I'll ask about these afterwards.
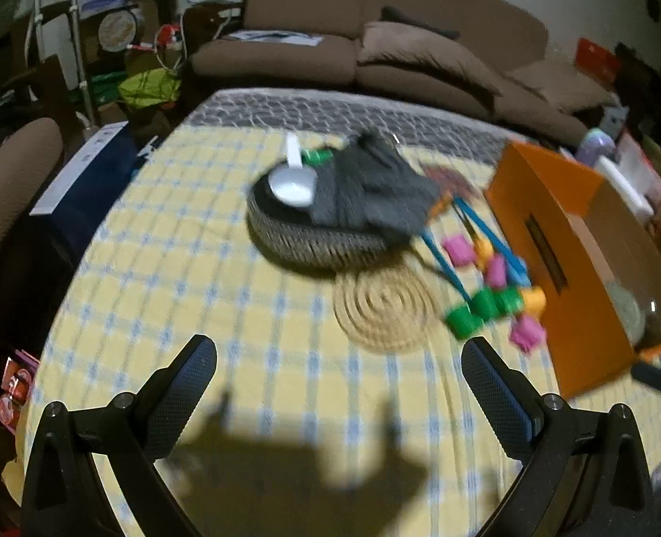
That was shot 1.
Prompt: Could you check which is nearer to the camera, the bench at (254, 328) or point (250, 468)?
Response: Point (250, 468)

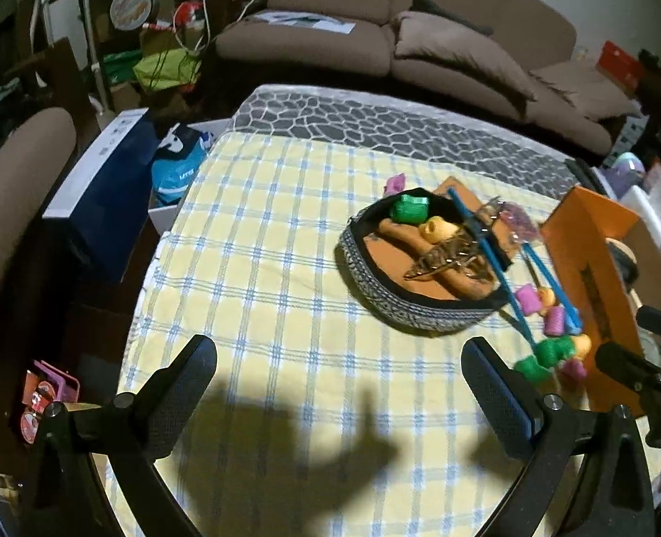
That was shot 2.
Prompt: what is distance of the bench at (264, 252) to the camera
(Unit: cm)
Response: About 27.0 cm

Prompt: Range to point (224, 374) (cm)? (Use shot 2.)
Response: About 20.7 cm

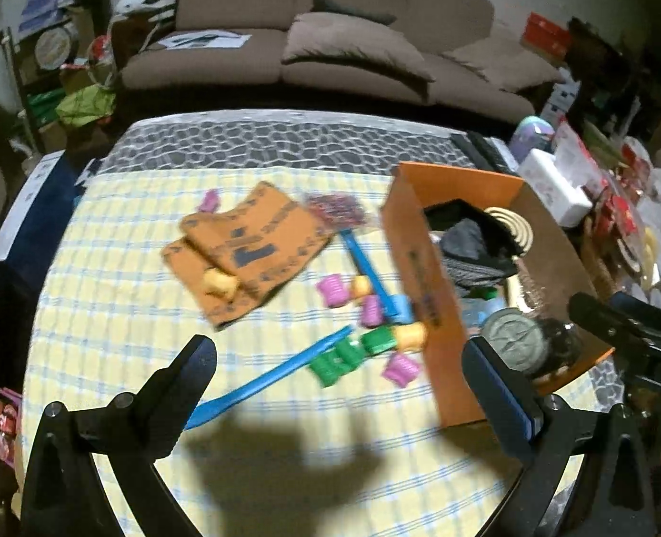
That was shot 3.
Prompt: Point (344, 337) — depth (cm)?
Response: About 28.2 cm

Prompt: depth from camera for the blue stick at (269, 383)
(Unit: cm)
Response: About 25.4 cm

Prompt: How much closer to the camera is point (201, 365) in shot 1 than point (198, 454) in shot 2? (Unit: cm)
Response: 7.7 cm

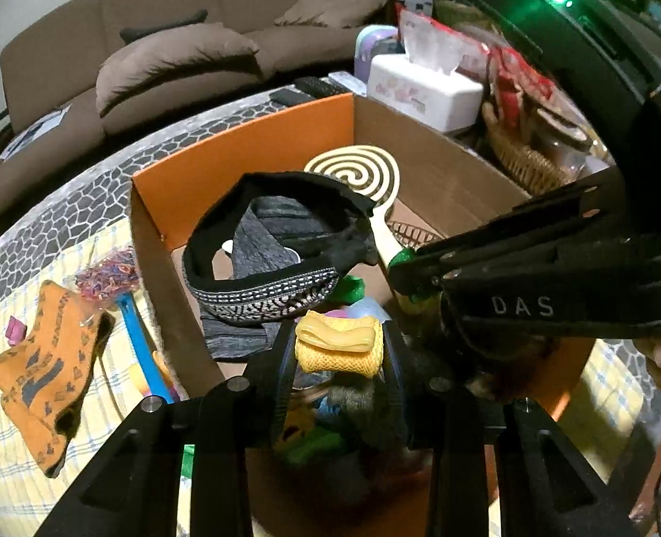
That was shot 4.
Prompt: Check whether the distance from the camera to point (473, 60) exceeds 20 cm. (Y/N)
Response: Y

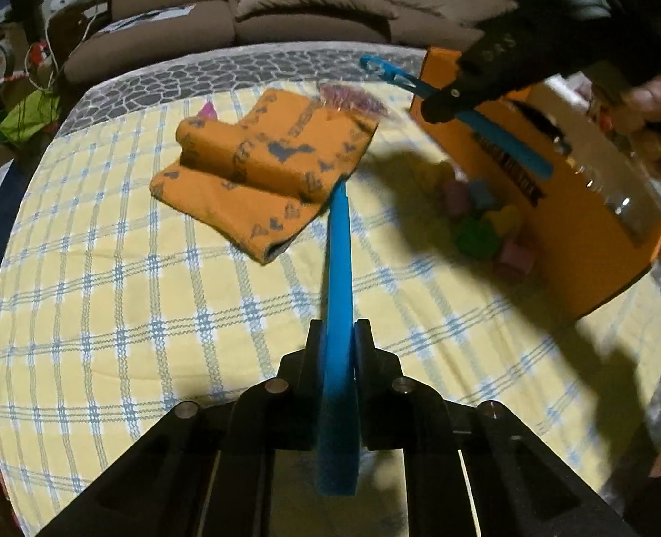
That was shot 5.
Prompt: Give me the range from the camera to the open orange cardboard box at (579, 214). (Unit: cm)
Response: About 15.6 cm

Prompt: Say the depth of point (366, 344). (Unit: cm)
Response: About 10.4 cm

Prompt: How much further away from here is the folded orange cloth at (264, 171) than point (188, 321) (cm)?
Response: About 3.1 cm

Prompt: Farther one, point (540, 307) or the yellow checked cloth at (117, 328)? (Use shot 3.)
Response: Point (540, 307)

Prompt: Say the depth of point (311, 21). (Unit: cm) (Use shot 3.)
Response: About 76.5 cm

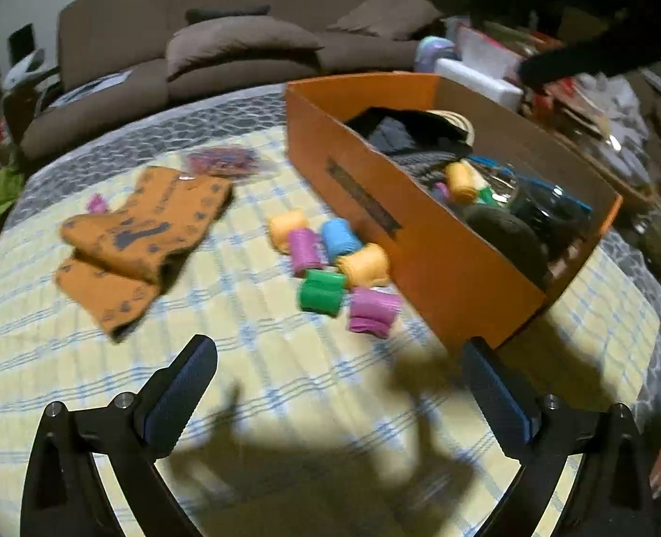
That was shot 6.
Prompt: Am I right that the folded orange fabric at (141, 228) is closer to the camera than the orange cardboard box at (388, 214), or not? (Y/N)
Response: N

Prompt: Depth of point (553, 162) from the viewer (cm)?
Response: About 25.6 cm

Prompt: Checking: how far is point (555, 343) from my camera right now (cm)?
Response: About 18.8 cm

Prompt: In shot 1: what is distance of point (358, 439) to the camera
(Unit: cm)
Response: About 17.1 cm

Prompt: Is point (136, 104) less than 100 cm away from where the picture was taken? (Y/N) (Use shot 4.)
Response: Y

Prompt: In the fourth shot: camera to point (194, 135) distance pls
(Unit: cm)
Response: About 40.1 cm

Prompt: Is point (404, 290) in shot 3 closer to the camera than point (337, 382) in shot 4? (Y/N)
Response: N

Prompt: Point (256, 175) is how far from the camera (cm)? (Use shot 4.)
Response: About 23.7 cm

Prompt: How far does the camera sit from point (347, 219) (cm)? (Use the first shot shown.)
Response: About 21.7 cm

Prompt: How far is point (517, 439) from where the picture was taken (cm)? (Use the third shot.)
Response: About 6.1 cm

